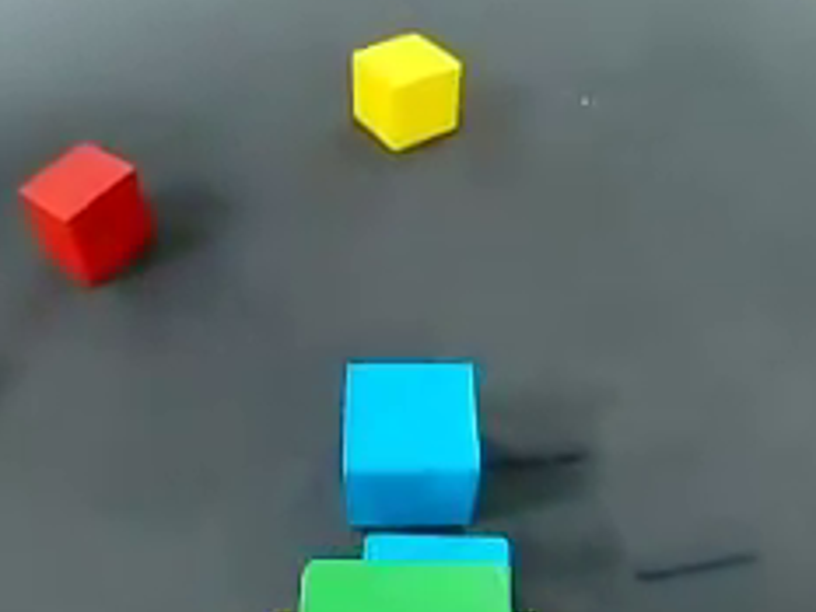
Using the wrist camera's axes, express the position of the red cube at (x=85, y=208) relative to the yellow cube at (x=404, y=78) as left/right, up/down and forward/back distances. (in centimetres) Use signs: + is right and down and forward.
(-9.7, 5.4, -4.5)
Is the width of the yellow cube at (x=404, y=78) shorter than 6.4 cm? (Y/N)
Y
